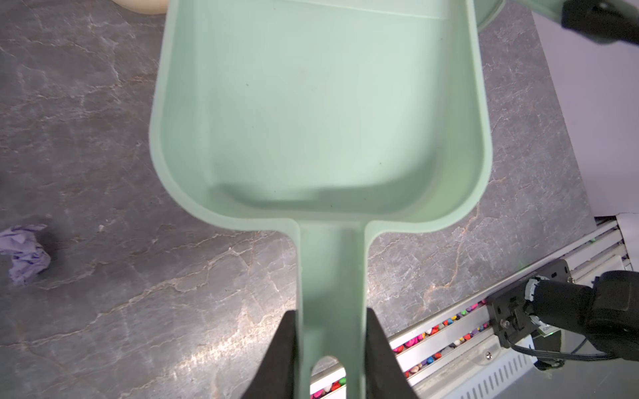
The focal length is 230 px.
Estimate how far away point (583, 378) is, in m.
0.38
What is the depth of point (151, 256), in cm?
21.5
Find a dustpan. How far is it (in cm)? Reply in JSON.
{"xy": [321, 103], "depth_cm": 11.7}
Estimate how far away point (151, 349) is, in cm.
20.6
